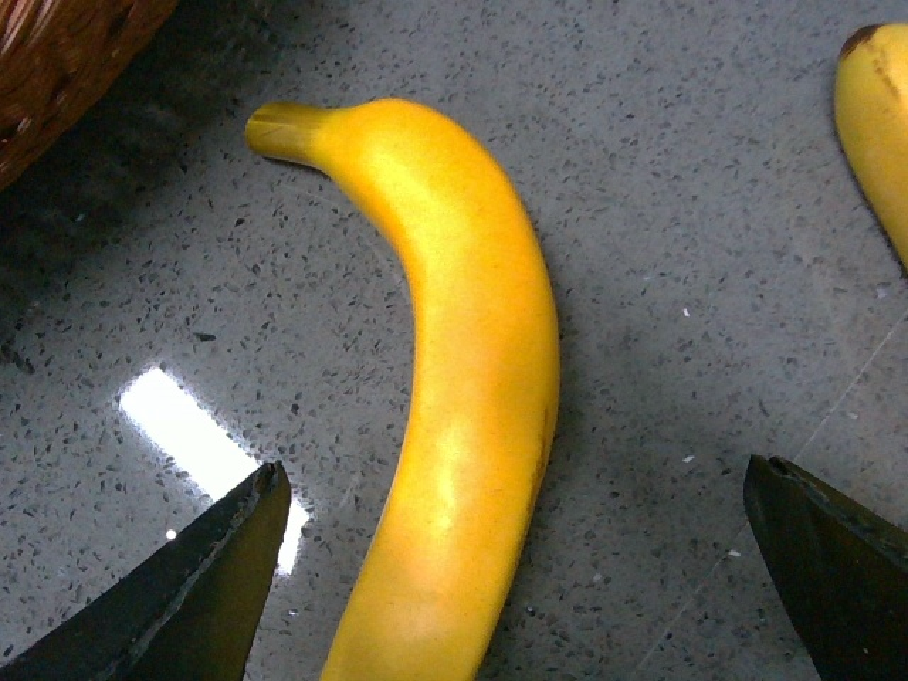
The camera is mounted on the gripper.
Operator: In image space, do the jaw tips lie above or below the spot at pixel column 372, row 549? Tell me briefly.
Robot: In the image, the jaw tips are above the spot at pixel column 372, row 549.
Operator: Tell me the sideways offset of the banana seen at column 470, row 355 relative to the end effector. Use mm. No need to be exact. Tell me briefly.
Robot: 4 mm to the left.
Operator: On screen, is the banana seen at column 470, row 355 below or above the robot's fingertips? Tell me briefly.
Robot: In the camera image, the banana seen at column 470, row 355 is above the robot's fingertips.
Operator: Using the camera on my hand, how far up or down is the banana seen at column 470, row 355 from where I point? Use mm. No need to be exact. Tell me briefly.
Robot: About 2 mm up.
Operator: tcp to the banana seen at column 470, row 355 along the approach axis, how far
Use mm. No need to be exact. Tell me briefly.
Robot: 38 mm along the approach axis.
